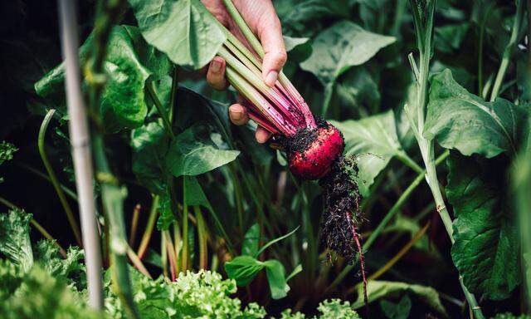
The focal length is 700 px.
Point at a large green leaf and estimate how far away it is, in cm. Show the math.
Position in the image: (483, 227)
Edge pixels: (471, 159), (494, 298)
Apparent size = √((494 - 471)² + (298 - 159)²) = 141 px
Physical size ≈ 12.2 cm
Depth = focal length · physical size / apparent size = 700 · 12.2 / 141 = 60.6 cm
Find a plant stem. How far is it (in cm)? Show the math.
Position in the image: (54, 177)
Edge pixels: (44, 117), (79, 245)
Apparent size = √((79 - 44)² + (245 - 117)²) = 133 px
Physical size ≈ 12.6 cm
Depth = focal length · physical size / apparent size = 700 · 12.6 / 133 = 66.3 cm
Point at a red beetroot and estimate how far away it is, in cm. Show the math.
Position in the image: (317, 153)
Edge pixels: (295, 174), (338, 130)
Apparent size = √((338 - 295)² + (174 - 130)²) = 62 px
Physical size ≈ 5.6 cm
Depth = focal length · physical size / apparent size = 700 · 5.6 / 62 = 63.2 cm
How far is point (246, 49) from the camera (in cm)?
65.9
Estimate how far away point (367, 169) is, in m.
0.69
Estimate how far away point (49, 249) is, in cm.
60.6
